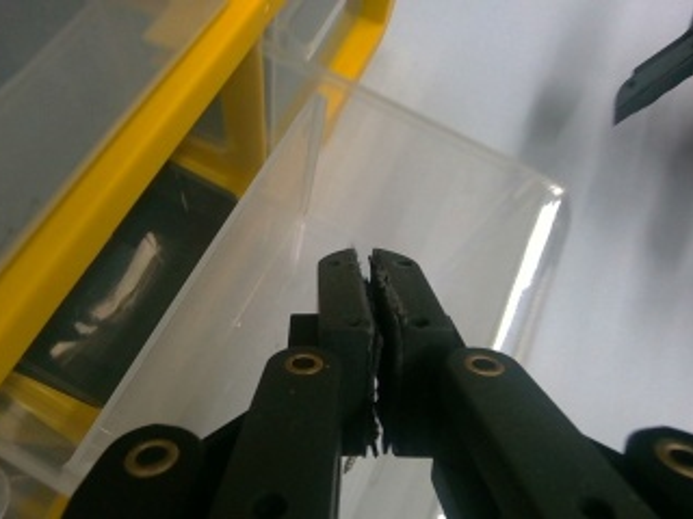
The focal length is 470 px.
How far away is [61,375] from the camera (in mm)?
164

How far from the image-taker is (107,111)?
94 millimetres

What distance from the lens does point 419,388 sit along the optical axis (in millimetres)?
79

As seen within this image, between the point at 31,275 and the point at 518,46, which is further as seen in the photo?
the point at 518,46

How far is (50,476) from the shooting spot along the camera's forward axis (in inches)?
3.34

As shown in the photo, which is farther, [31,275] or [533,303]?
[533,303]

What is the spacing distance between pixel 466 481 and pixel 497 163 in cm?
9.2

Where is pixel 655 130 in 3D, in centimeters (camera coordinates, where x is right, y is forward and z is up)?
(18.5, 29.0, 7.8)

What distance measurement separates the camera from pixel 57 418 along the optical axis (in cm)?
15.5

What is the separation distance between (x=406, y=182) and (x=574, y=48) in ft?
0.727

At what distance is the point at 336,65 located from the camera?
0.808 ft

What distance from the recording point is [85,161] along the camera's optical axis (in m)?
0.091

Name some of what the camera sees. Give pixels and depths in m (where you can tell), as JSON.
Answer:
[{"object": "drawer", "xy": [427, 217]}, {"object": "organizer", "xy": [83, 217], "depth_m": 0.090}]

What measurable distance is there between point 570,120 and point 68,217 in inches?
11.10

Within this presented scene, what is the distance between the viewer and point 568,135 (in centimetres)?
28.1

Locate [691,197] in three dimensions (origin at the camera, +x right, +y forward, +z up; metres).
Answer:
(0.195, 0.274, 0.035)

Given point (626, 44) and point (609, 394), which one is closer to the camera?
point (609, 394)

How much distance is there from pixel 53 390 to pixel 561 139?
0.283m
